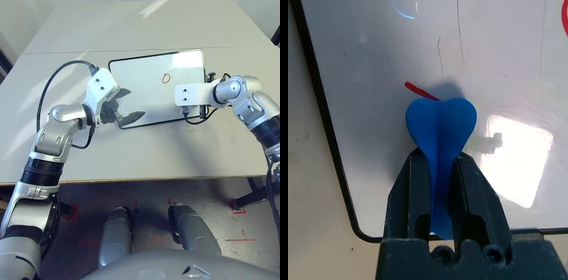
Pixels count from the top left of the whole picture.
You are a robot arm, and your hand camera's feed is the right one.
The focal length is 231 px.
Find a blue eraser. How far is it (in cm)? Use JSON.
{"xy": [440, 125], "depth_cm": 10.8}
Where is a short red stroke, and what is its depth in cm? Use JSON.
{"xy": [420, 91], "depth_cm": 12.1}
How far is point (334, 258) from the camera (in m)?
0.15
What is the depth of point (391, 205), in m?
0.08
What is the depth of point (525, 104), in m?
0.13
